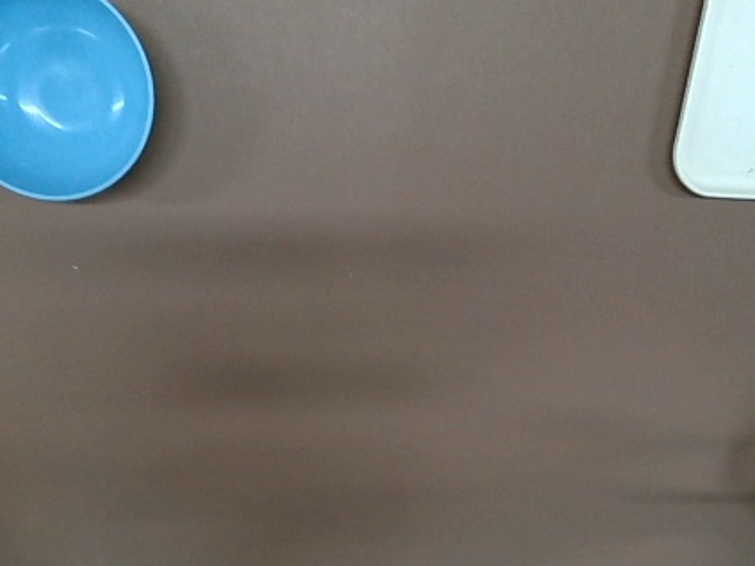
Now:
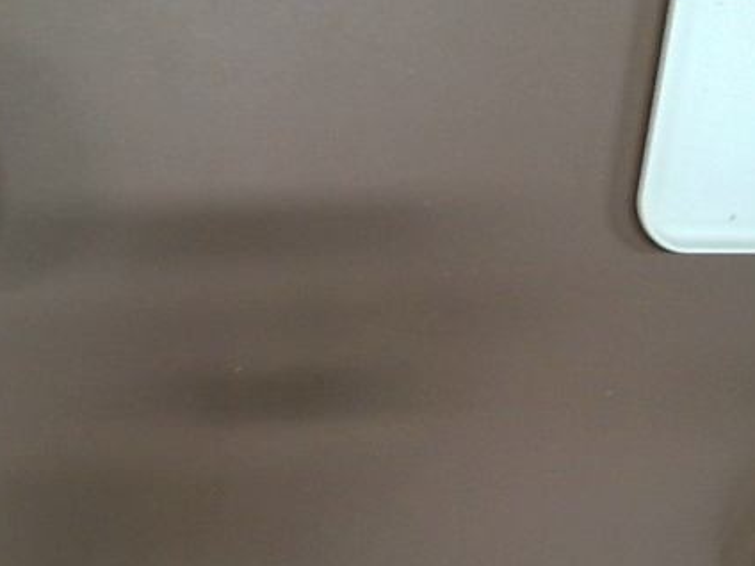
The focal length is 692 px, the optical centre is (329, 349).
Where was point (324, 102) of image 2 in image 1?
[433, 66]
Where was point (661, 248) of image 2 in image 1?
[690, 192]
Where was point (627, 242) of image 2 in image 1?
[662, 187]
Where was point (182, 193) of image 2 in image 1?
[320, 131]
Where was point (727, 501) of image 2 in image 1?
[739, 412]
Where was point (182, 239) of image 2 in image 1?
[317, 167]
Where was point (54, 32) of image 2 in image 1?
[238, 7]
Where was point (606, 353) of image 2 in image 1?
[642, 277]
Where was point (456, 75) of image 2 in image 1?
[534, 48]
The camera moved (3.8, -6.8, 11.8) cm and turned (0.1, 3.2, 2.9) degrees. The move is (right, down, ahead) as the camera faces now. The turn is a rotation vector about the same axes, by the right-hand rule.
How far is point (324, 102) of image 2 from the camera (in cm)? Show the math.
In image 1: (433, 66)
Lens distortion: small
With the camera's turn undone = (433, 66) rotated by (-0.1, -3.2, -2.9) degrees = (379, 65)
Shift in x = 379 − 324 = 55 px
Pixels from centre = 379 − 329 = 50 px
Depth = (focal length × move right − pixels from centre × move ahead) / shift = (692 × 3.8 − 50 × 11.8) / 55 = (2629.6 − 590) / 55 = 2039.6 / 55 = 37.1 cm
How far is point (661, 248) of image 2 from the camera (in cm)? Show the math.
In image 1: (690, 192)
Lens distortion: small
With the camera's turn undone = (690, 192) rotated by (-0.1, -3.2, -2.9) degrees = (634, 181)
Shift in y = 181 − 248 = -67 px
Pixels from centre = 181 − 349 = -168 px
Depth = (focal length × move down − pixels from centre × move ahead) / shift = (692 × (-6.8) − (-168) × 11.8) / (-67) = (-4705.6 − (-1982.4)) / (-67) = -2723.2 / (-67) = 40.6 cm
